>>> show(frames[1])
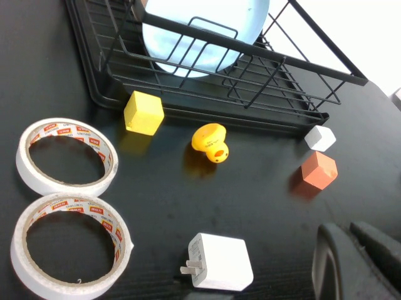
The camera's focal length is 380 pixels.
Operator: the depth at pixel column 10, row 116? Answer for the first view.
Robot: 38.9 centimetres
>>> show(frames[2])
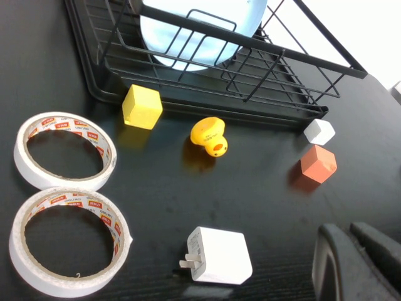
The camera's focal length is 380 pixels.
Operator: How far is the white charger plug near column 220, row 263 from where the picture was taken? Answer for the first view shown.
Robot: 34.9 centimetres
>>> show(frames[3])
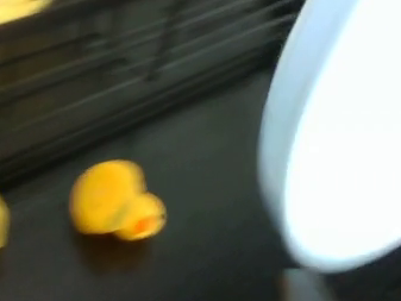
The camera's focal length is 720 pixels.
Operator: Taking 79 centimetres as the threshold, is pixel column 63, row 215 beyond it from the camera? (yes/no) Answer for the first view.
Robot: no
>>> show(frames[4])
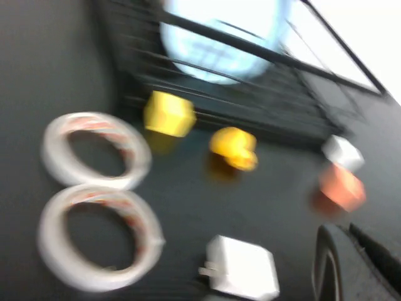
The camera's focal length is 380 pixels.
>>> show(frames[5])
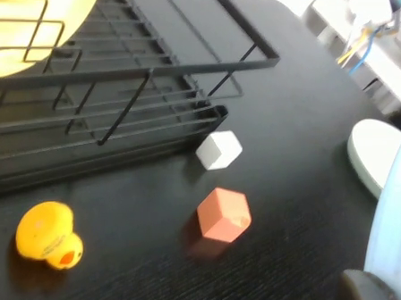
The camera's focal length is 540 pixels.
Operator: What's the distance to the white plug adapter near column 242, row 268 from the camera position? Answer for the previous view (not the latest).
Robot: 35.3 centimetres
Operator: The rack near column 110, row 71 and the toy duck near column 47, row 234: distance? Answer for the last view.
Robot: 13.1 centimetres
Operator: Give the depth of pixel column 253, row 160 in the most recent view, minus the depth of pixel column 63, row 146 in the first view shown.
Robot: 29.6 centimetres
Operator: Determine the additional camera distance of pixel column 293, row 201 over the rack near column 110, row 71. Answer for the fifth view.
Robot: 26.6 centimetres
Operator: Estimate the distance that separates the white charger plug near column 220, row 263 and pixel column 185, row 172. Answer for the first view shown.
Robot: 14.0 centimetres
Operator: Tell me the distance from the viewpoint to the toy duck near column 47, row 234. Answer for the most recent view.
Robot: 39.7 centimetres
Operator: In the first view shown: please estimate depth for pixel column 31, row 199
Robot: 33.6 centimetres
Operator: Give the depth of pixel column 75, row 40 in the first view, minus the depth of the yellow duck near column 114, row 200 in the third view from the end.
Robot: 10.5 centimetres
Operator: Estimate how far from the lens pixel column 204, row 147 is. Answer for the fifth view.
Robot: 61.9 centimetres
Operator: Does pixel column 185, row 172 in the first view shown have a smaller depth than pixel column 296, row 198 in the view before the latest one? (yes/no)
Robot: yes
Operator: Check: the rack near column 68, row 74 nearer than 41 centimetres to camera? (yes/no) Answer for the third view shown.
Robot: no
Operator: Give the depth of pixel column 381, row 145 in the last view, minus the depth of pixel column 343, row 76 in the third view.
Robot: 65.9 centimetres
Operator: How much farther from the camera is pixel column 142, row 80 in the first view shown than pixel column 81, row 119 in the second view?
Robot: 11.4 centimetres
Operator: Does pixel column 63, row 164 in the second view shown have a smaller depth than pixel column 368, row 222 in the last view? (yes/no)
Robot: yes
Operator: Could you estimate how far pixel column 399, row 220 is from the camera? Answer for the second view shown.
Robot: 62.2 centimetres
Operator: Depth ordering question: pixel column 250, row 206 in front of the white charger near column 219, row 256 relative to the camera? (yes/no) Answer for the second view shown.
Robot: no
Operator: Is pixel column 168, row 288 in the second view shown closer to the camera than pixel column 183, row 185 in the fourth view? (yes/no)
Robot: yes
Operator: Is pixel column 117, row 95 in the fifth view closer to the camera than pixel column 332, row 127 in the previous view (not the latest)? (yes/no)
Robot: yes
